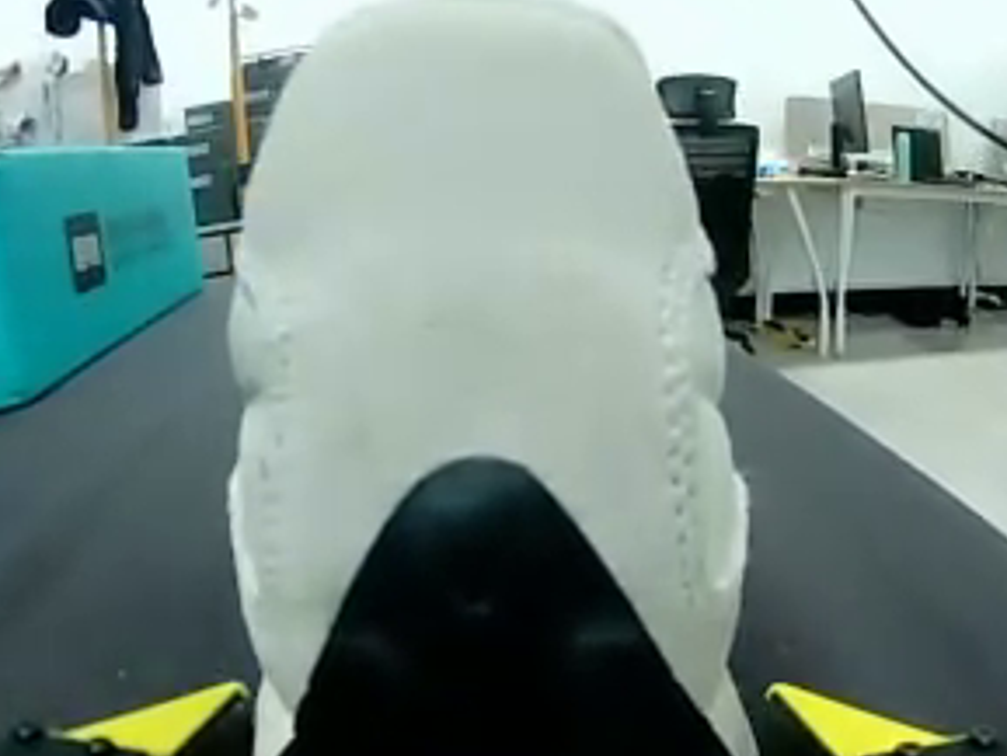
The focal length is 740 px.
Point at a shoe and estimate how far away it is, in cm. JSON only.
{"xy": [475, 266], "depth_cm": 7.1}
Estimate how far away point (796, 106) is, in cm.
304.2
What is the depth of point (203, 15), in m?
2.654
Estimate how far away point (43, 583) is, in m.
0.192
